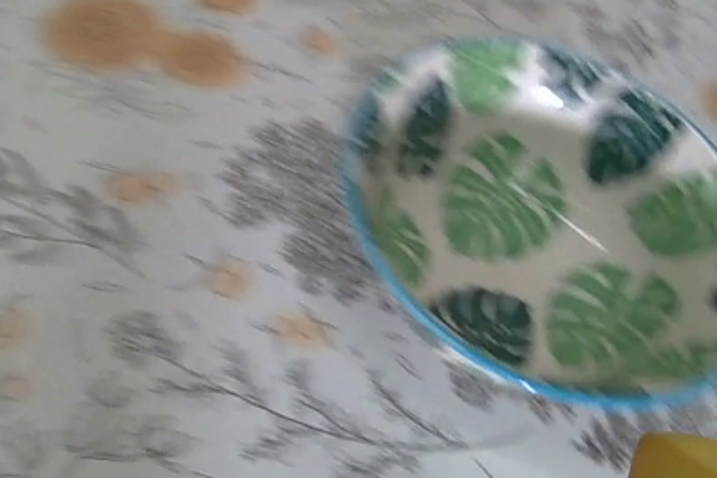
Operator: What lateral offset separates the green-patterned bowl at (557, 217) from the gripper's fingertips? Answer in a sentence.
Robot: The lateral shift required before the jaws line up with the green-patterned bowl at (557, 217) is 3.7 in right.
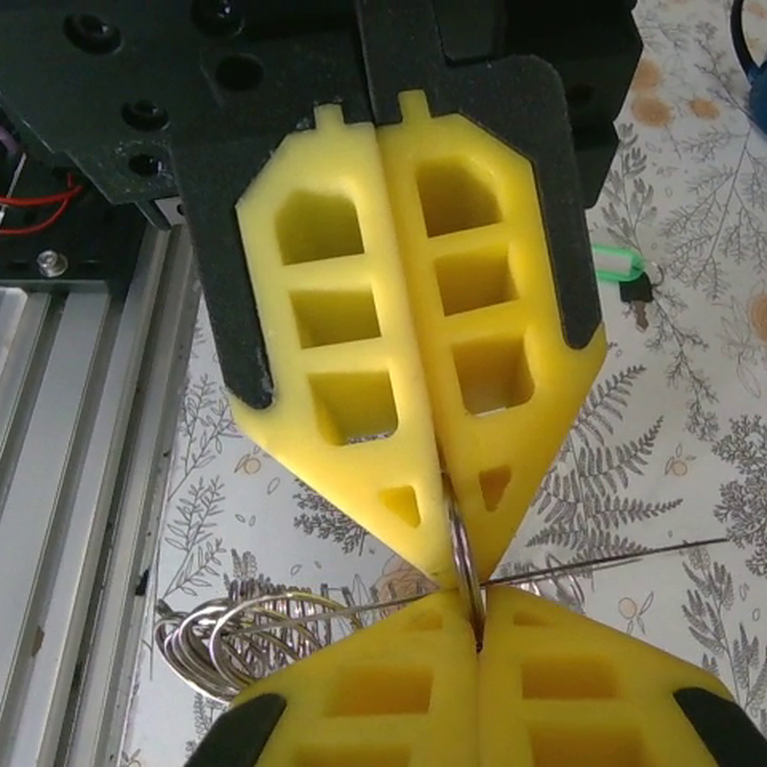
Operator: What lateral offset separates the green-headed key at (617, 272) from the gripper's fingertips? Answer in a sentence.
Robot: The lateral shift required before the jaws line up with the green-headed key at (617, 272) is 3.3 in right.
